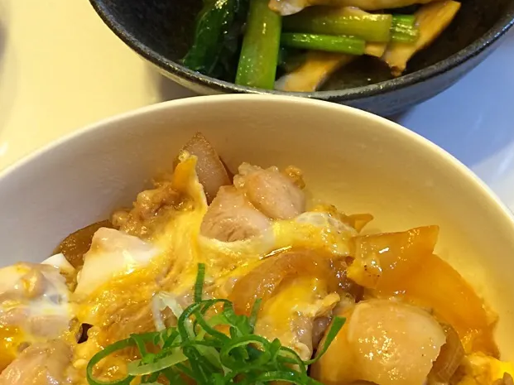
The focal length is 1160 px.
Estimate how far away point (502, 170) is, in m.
0.366
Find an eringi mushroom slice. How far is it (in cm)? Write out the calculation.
Location: (426, 31)
Edge pixels: (389, 69), (453, 1)
Size in pixels = sqrt((453 - 389)^2 + (69 - 1)^2) = 93 px
True size: about 3.2 cm
Depth = focal length * true size / size in pixels = 1160 * 3.2 / 93 = 39.9 cm
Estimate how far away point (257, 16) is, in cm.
39.1
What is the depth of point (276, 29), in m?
0.388
